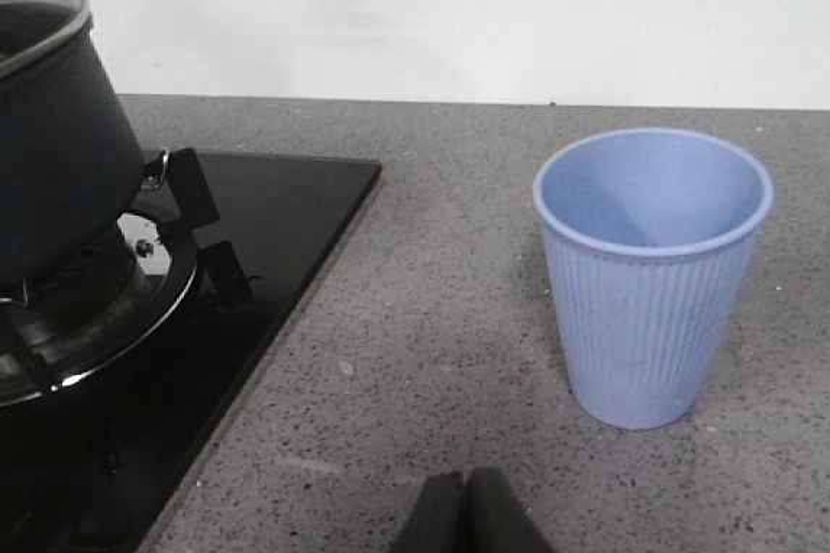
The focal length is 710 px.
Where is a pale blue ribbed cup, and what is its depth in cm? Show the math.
Position in the image: (652, 210)
Edge pixels: (575, 397), (677, 129)
Size in the image = sqrt((677 - 575)**2 + (397 - 129)**2) = 287 px
Physical size ~ 11.8 cm
Distance = focal length * physical size / size in the image = 710 * 11.8 / 287 = 29.2 cm
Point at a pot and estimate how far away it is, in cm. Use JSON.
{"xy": [73, 162], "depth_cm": 31.3}
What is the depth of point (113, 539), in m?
0.29
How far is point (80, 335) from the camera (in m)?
0.36
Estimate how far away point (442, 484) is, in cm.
10.8
